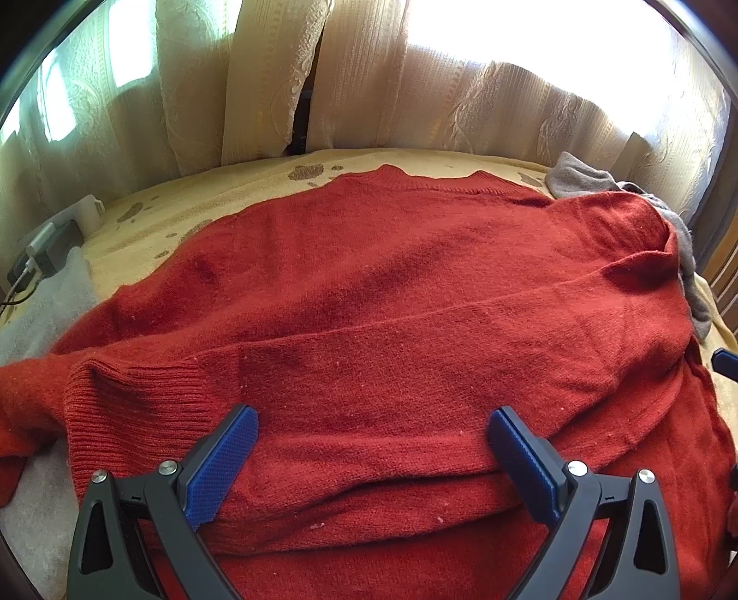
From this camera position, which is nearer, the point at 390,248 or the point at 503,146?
the point at 390,248

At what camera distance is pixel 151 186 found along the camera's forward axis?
265mm

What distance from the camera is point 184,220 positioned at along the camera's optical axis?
0.683 ft

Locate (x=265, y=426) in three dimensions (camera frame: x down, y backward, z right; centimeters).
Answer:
(4.0, -10.1, -4.2)

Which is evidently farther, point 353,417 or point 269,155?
point 269,155

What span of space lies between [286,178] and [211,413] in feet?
0.79

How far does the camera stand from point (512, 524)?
0.274ft

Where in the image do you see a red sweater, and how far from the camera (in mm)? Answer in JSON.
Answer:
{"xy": [369, 296], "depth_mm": 146}

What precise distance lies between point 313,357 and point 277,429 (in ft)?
0.11

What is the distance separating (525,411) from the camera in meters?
0.10

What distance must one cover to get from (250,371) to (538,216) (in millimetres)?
274

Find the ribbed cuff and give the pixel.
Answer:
[129,406]

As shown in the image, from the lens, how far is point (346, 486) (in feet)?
0.28

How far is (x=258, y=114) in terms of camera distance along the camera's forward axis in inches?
8.81

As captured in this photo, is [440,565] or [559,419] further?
[559,419]

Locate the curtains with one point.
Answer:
(277,83)

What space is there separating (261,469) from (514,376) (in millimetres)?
113

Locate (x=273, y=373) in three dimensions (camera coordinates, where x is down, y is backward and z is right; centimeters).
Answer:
(2.0, -11.2, -4.1)

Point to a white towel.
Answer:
(46,300)

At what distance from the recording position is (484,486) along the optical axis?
8.9 centimetres

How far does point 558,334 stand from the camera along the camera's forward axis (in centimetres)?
13.1
